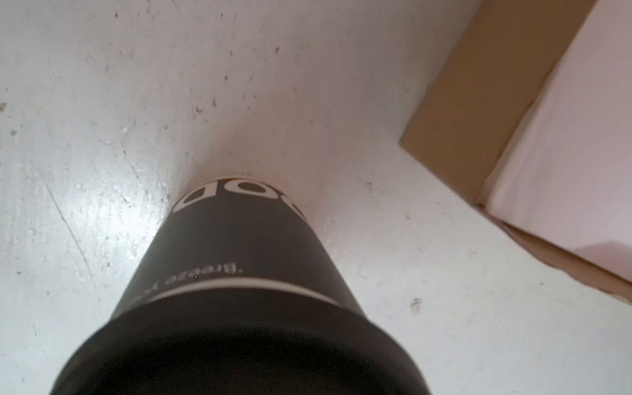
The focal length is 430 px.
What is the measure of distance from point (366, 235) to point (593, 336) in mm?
134

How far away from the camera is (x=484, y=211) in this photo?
0.452 ft

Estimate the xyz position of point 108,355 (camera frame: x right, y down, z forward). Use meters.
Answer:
(-0.035, 0.025, 0.066)

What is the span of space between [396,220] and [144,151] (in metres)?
0.111

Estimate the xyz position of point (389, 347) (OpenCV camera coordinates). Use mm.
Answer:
(12, 25, 79)

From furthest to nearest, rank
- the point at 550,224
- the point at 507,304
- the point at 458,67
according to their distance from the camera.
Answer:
1. the point at 507,304
2. the point at 458,67
3. the point at 550,224

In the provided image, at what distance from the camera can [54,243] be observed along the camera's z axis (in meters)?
0.171

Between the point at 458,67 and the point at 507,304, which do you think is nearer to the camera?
the point at 458,67

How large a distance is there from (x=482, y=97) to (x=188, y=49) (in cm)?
10.0

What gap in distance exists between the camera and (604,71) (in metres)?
0.144

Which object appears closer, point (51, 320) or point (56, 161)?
point (56, 161)

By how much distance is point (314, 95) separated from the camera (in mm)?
171

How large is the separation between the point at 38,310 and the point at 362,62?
0.175 metres

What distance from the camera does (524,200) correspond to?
0.142 meters

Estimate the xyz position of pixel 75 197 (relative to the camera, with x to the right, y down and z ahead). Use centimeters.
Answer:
(-10.1, 0.0, 16.5)

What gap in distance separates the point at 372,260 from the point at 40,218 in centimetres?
14.7

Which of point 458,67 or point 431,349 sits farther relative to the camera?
point 431,349

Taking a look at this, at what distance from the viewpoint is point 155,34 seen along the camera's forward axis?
0.500 ft

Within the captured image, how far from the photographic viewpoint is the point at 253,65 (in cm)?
16.3

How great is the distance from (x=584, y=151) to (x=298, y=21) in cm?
9.8

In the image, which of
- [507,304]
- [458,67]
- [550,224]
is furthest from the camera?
[507,304]

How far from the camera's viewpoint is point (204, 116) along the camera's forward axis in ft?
0.543

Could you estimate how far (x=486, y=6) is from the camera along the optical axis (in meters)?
0.169
